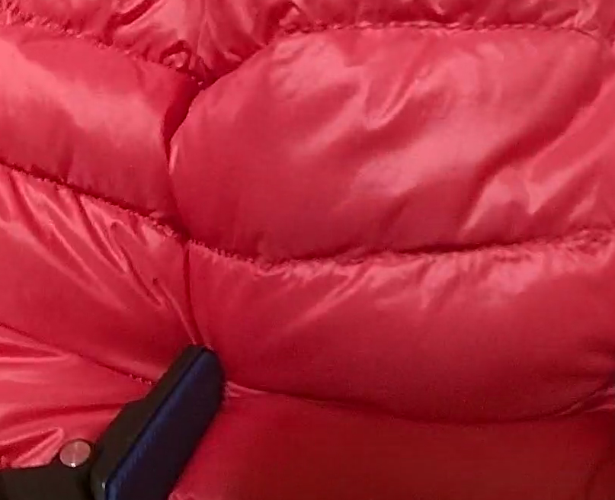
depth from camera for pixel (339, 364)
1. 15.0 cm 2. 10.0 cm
2
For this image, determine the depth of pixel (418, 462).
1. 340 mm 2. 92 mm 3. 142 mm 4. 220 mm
2
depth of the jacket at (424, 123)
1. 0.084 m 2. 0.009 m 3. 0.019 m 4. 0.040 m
1
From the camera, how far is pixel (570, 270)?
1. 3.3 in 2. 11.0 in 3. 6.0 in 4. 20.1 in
1
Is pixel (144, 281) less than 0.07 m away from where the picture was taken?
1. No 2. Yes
1
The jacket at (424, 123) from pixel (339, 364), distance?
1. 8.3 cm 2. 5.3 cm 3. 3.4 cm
2
